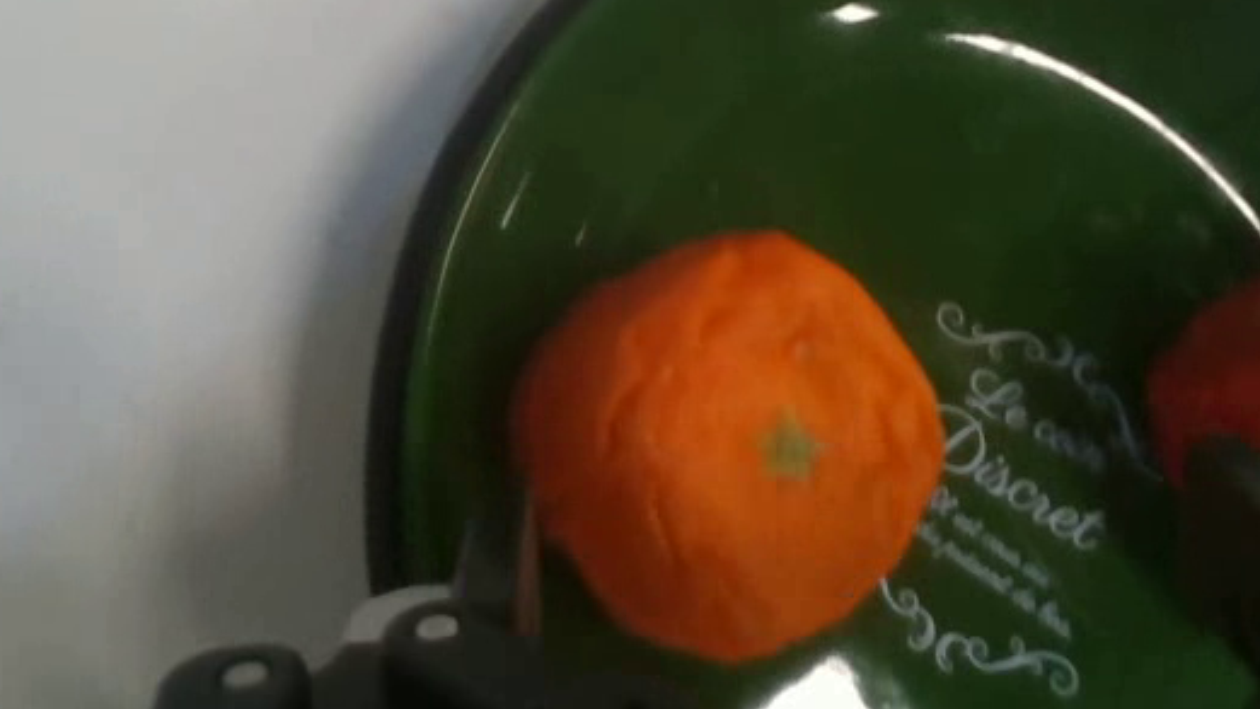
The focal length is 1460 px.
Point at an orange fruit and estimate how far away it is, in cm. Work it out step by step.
Pixel: (733, 439)
Endpoints: (599, 286), (860, 601)
Size in the image = √((860 - 599)² + (601 - 286)²) = 409 px
True size ≈ 6.1 cm
Depth = focal length × true size / size in the image = 1460 × 6.1 / 409 = 21.8 cm
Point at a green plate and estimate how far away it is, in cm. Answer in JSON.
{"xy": [608, 102], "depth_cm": 24.8}
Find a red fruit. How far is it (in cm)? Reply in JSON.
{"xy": [1256, 376], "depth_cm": 23.8}
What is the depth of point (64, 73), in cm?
23.7
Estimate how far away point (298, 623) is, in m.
0.230
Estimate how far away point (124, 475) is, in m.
0.227
